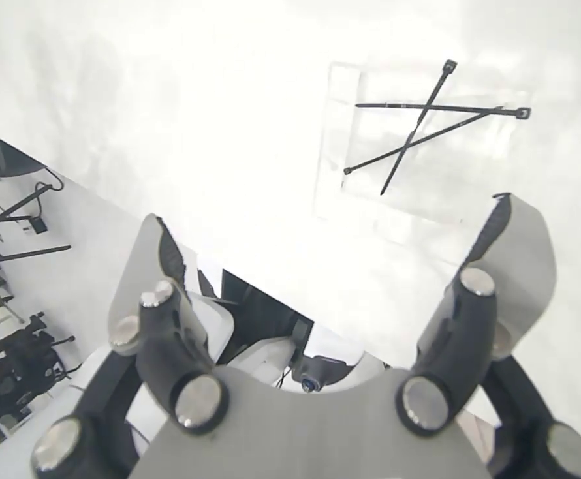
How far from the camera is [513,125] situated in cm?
13.0

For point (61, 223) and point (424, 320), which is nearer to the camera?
point (424, 320)

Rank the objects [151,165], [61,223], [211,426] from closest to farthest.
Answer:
[211,426], [151,165], [61,223]

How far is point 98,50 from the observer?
0.984 ft

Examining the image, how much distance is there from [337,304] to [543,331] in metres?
0.150

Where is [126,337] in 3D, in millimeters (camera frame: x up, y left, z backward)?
(-25, 43, -93)

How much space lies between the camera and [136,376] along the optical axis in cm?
9.6

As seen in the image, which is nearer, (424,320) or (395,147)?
(395,147)

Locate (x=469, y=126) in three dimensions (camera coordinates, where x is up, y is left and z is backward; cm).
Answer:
(6.4, -10.1, -14.2)

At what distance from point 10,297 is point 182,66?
4.552 metres

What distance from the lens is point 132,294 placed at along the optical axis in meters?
0.098

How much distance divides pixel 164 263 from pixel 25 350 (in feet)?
13.509

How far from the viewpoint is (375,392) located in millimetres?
69

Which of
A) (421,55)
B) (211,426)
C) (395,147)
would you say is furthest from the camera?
(395,147)

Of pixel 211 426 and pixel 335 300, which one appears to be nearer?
pixel 211 426

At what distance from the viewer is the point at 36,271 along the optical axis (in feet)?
10.074

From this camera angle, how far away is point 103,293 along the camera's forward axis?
104.02 inches

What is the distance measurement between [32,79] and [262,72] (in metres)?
0.352

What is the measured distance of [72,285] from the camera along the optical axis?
2835mm

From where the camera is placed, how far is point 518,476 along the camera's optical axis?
62 mm

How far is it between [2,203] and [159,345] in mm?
3412

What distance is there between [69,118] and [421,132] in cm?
42.4

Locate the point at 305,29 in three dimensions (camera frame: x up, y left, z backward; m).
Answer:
(0.136, -0.010, -0.170)
